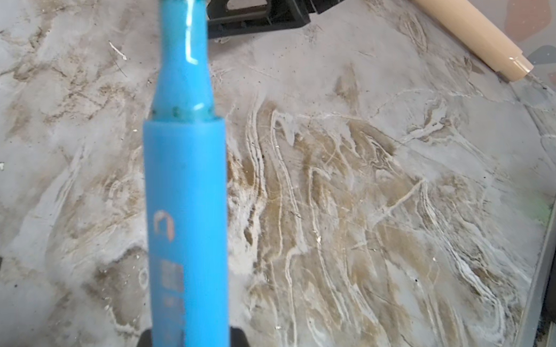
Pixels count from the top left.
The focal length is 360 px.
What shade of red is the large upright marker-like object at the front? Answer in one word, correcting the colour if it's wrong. Blue
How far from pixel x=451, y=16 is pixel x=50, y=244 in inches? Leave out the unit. 19.6
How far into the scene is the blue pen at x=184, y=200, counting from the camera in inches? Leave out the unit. 2.2
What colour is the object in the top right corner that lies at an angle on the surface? It is a pale peach or cream colour.
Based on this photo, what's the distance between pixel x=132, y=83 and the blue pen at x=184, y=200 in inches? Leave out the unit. 7.8
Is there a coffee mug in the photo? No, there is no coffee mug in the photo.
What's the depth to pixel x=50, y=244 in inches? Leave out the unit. 6.2
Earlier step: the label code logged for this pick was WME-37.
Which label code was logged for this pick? The label code logged for this pick was WME-37.
